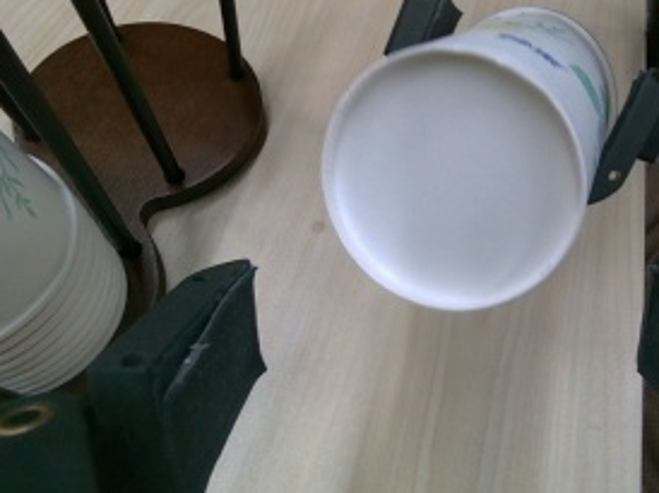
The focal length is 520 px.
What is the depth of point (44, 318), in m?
0.15
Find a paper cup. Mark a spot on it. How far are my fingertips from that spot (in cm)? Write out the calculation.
Where the fingertips would meet: pixel (444, 290), depth ≈ 11.4 cm
Paper cup: pixel (467, 128), depth ≈ 10.0 cm
Ahead = object depth − fingertip depth = 10.0 − 11.4 = -1.4 cm
Right of the fingertips ≈ 0.3 cm
Down from the fingertips ≈ -3.2 cm
Distance = √(ahead² + right² + down²) = √((-1.4)² + 0.3² + (-3.2)²) = 3.5 cm
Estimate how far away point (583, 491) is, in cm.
19.5
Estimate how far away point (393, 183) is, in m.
0.11
